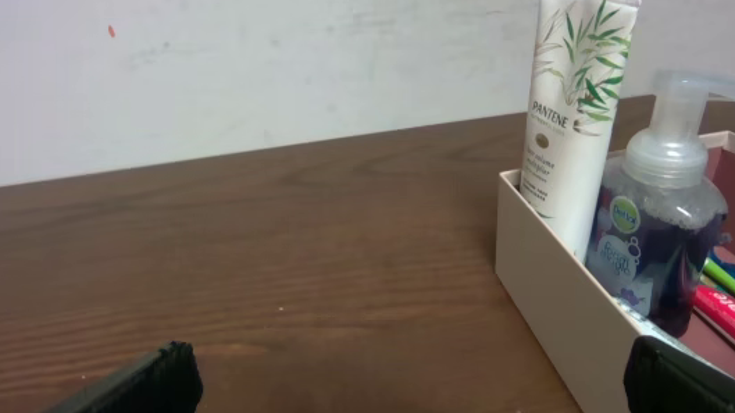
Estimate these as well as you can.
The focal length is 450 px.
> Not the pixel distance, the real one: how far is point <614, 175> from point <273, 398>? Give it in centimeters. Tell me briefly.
The distance of point <614, 175> from point <273, 398> is about 25.4 cm.
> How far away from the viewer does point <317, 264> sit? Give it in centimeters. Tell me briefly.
The range from the camera to point <317, 264> is 39.6 cm.
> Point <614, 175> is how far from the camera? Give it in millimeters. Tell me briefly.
Looking through the camera, point <614, 175> is about 266 mm away.
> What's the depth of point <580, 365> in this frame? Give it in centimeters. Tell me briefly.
The estimated depth of point <580, 365> from the camera is 24.1 cm.
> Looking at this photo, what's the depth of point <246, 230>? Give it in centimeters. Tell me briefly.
Measured from the camera, point <246, 230> is 45.7 cm away.
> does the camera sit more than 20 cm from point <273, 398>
Yes.
